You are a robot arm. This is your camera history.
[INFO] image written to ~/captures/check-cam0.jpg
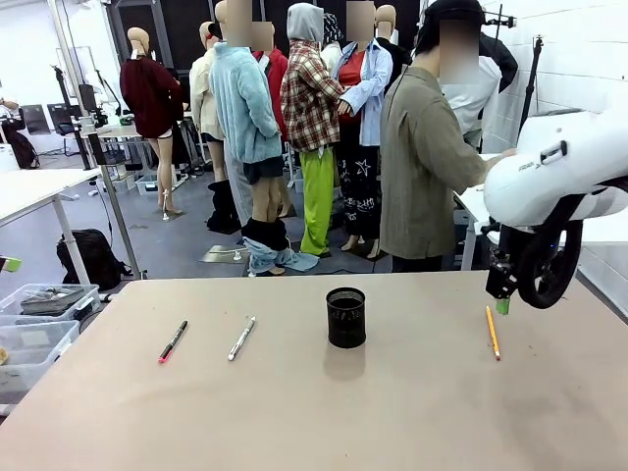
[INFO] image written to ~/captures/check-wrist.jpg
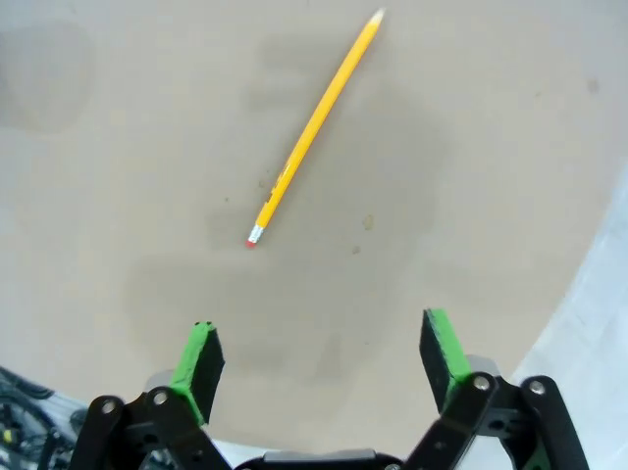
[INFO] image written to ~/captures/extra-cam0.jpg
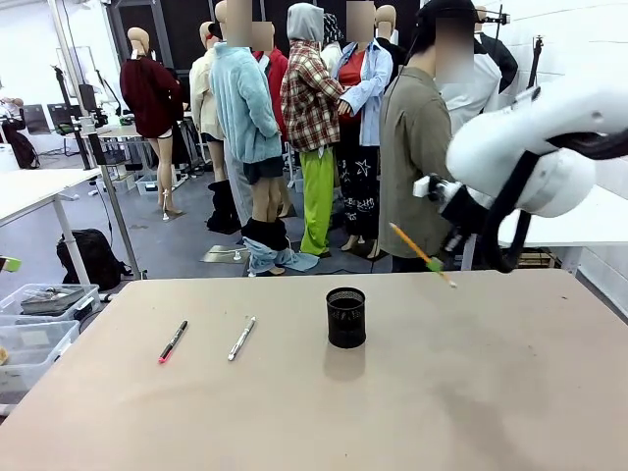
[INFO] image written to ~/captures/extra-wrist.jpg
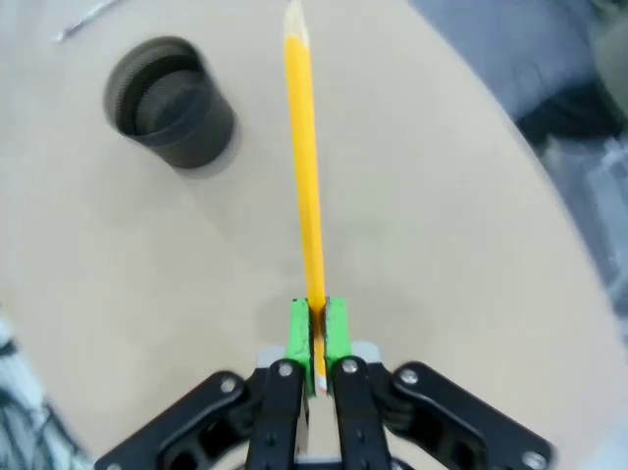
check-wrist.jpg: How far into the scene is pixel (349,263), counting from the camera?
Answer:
256 mm.
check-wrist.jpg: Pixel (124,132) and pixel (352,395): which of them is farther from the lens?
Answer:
Pixel (352,395).
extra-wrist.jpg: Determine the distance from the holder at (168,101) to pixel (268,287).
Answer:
191 mm.
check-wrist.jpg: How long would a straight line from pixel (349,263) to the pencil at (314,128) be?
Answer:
99 mm.
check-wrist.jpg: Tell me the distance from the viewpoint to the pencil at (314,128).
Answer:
214 mm.
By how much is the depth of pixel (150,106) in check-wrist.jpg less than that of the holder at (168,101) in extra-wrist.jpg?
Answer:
83 mm.
